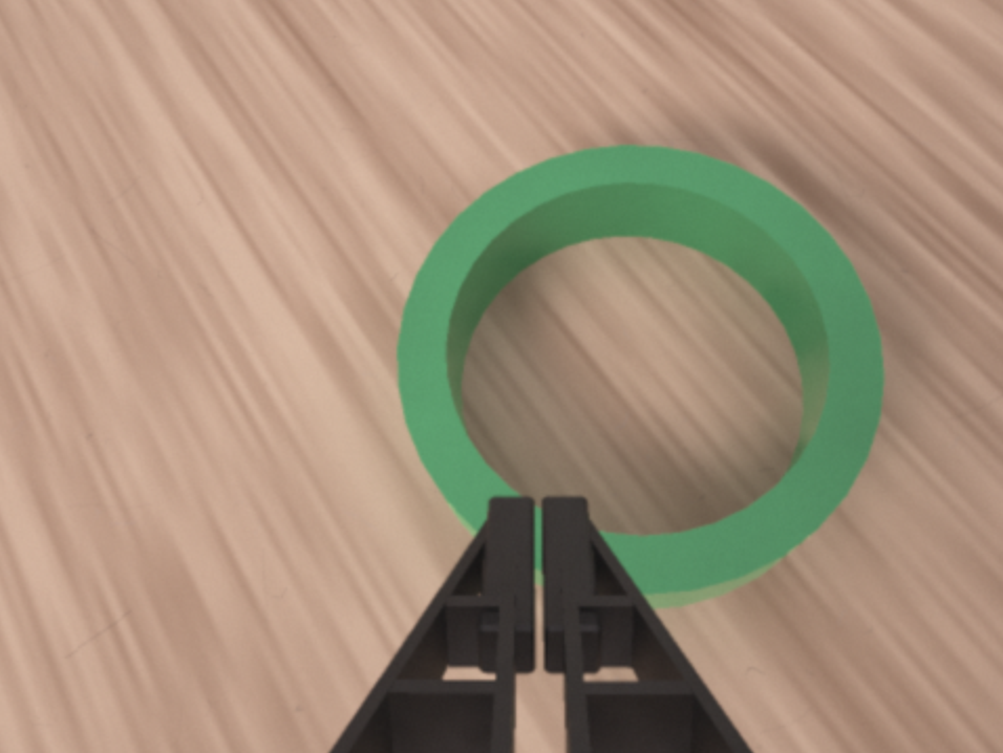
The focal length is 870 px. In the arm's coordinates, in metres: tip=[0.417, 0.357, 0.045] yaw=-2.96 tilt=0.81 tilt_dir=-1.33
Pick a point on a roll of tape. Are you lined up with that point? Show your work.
Roll of tape: pixel (712, 227)
Where the gripper would land if lowered vertically: (547, 552)
Gap right in the image ≈ 0.038 m
Gap up in the image ≈ 0.072 m
Image right, in the arm's axes = (cos(yaw), sin(yaw)) = (cos(-2.96), sin(-2.96)) = (-0.984, -0.181)
Image up, in the arm's axes = (-sin(yaw), cos(yaw)) = (0.181, -0.984)
Move = gap right × image right + gap up × image up = 0.038 × (-0.984, -0.181) + 0.072 × (0.181, -0.984) = (-0.024, -0.078) m
Target = tip + move = (0.417, 0.357) + (-0.024, -0.078) = (0.393, 0.279) m
Length of the move = √((-0.024)² + (-0.078)²) = 0.082 m
Lined up (within 0.02 m)? 0.082 ≥ 0.02, so no
